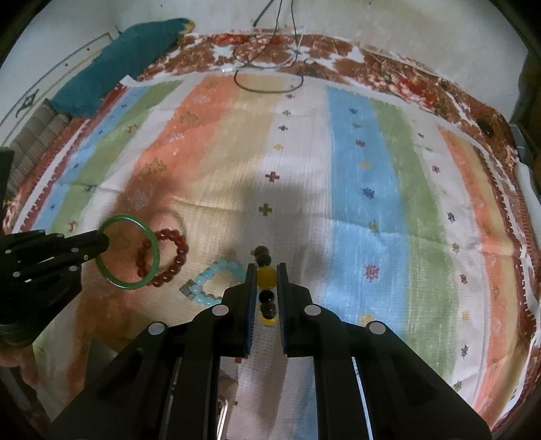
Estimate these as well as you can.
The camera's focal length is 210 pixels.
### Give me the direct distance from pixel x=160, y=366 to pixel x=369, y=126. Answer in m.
0.46 m

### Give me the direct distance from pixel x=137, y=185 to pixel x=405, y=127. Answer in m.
0.56 m

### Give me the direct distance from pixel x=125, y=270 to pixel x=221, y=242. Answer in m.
0.13 m

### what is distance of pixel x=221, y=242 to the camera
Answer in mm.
239 mm

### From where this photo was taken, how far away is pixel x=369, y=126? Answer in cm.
36 cm

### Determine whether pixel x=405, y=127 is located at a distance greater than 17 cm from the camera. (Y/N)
Y

